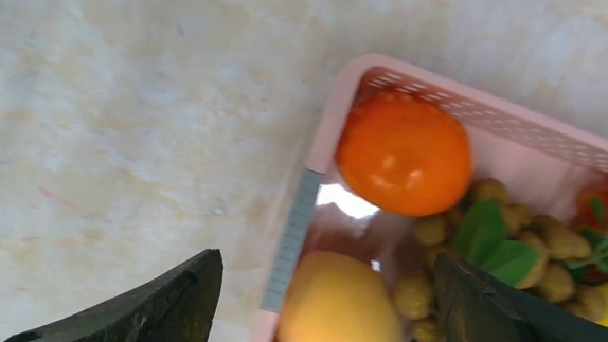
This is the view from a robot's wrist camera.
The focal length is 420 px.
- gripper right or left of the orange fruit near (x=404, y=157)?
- left
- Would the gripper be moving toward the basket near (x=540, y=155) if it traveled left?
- no
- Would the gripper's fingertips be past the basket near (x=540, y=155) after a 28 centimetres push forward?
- yes
